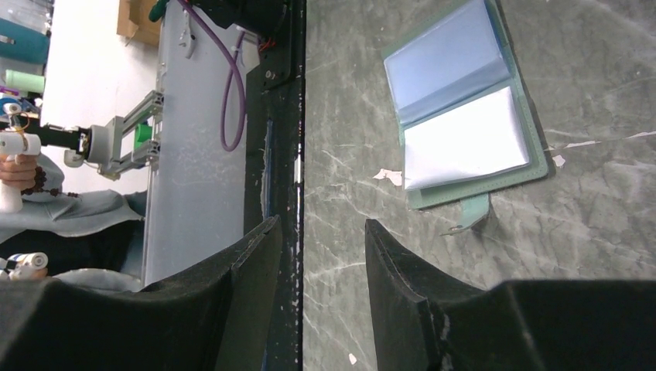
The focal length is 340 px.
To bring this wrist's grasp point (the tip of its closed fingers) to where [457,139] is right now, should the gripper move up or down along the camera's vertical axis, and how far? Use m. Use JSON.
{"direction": "up", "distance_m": 0.052}

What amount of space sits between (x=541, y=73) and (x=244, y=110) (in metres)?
0.39

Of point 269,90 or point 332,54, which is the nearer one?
point 332,54

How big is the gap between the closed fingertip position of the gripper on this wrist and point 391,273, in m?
0.07

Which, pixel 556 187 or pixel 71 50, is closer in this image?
pixel 556 187

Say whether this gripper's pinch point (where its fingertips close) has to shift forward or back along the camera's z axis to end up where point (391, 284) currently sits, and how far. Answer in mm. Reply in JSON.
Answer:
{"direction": "back", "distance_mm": 72}

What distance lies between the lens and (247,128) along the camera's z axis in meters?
0.49

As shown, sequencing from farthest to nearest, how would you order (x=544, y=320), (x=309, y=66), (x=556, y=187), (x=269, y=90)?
(x=269, y=90), (x=309, y=66), (x=556, y=187), (x=544, y=320)

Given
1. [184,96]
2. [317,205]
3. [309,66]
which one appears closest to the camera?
[317,205]

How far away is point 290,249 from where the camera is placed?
39.9 cm

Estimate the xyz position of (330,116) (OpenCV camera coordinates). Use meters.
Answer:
(-0.004, -0.076, 0.376)

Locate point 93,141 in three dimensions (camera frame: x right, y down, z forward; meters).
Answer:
(-0.669, -0.117, 0.927)

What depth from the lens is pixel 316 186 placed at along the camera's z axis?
0.38 meters

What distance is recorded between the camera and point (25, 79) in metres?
2.09

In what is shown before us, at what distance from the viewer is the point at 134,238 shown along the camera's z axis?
40.49 inches

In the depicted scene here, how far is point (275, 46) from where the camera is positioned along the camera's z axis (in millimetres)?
452

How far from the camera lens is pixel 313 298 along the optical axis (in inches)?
14.29

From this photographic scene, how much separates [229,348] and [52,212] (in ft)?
3.58

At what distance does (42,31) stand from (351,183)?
2875 mm

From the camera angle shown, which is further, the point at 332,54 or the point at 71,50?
the point at 71,50

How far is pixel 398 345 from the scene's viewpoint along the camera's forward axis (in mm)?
68

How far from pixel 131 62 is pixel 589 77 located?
289.6 centimetres

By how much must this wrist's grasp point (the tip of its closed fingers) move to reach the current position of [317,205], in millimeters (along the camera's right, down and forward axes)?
(-13, 5, 226)

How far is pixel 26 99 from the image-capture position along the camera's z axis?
2114 mm

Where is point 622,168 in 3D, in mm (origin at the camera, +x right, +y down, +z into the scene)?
(168, -9, 194)

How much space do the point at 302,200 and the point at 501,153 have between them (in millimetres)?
228

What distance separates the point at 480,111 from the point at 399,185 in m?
0.09
